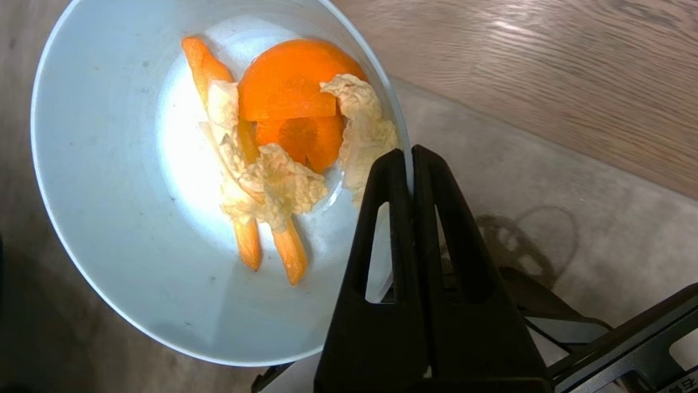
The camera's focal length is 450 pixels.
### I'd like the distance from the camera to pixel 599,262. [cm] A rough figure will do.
69 centimeters

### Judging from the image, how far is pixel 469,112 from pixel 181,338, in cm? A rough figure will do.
65 centimeters

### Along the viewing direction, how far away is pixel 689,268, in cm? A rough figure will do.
66 centimeters

